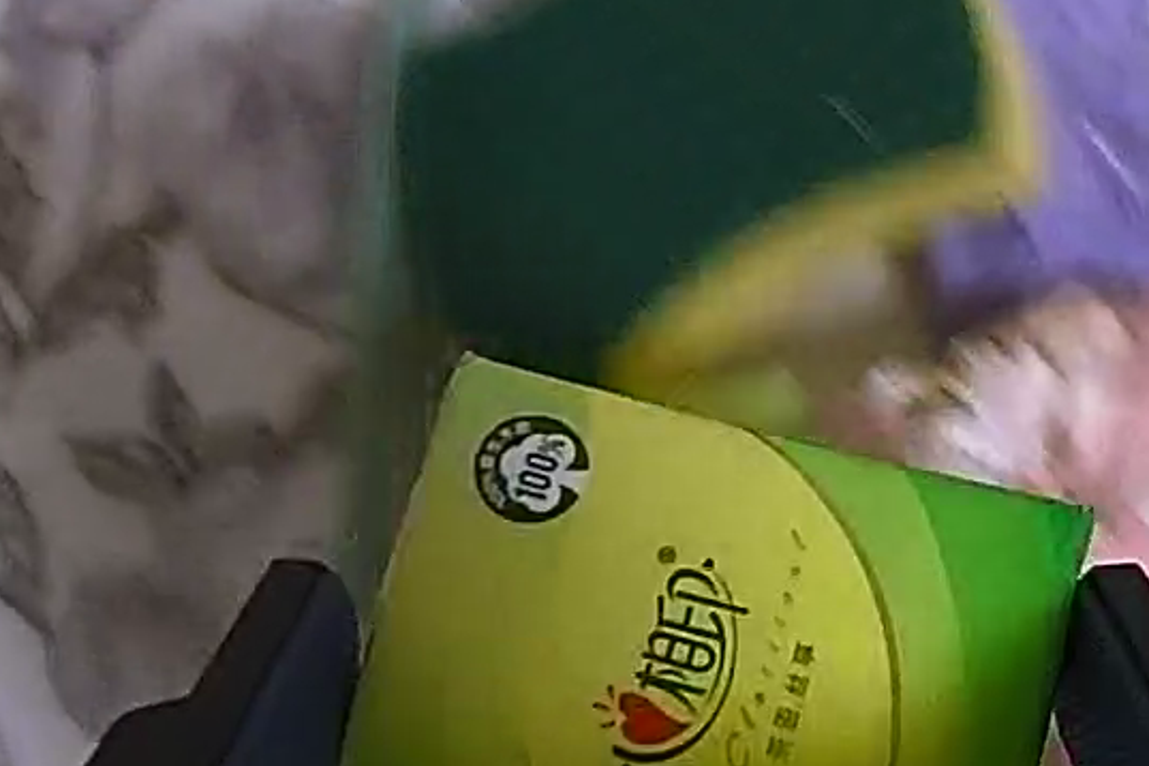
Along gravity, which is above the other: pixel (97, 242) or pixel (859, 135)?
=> pixel (859, 135)
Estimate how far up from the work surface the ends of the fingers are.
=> 3.3 inches
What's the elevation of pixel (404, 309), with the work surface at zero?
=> 0.8 inches
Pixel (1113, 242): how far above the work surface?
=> 0.8 inches
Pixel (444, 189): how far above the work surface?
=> 1.3 inches
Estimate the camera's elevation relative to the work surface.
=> 8.4 inches
